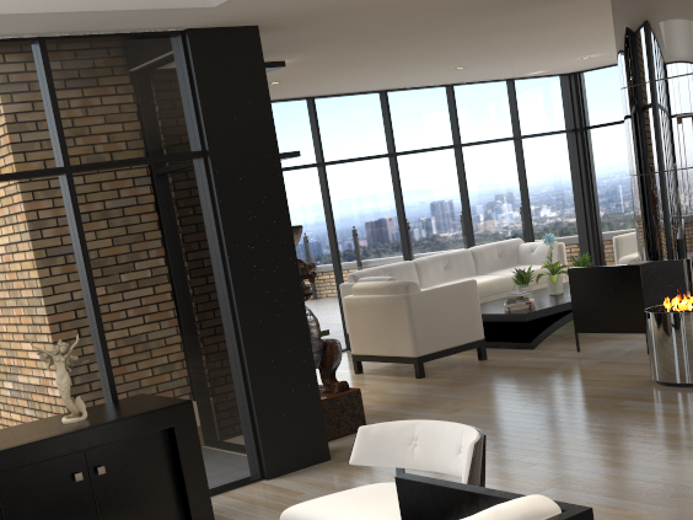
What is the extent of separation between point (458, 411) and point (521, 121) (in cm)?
660

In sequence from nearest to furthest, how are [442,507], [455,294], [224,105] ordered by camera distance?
[442,507], [224,105], [455,294]

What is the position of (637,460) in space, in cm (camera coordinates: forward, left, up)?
(583, -160, -109)

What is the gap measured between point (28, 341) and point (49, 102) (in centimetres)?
130

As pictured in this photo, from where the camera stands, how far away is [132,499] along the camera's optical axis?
5.54m

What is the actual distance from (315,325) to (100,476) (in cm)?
251

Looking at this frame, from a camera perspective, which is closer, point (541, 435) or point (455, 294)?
point (541, 435)

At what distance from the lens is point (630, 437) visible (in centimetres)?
634

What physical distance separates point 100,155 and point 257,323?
4.43 feet

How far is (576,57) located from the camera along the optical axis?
12123 mm

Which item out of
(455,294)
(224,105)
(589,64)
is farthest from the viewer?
(589,64)

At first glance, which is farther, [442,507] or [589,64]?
[589,64]

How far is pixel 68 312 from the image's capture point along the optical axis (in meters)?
6.13

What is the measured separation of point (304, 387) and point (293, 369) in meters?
0.15

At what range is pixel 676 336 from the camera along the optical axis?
24.3ft

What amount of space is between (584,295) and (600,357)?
581 mm

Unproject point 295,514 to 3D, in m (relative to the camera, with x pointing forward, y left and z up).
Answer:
(4.35, 0.21, -1.04)

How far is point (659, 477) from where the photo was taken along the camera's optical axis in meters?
5.45

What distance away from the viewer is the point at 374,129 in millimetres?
12375

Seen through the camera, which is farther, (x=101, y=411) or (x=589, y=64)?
(x=589, y=64)

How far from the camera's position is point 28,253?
19.8ft

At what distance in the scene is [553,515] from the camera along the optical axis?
9.16 feet

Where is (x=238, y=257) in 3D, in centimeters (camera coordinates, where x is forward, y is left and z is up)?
(666, 65, 1)
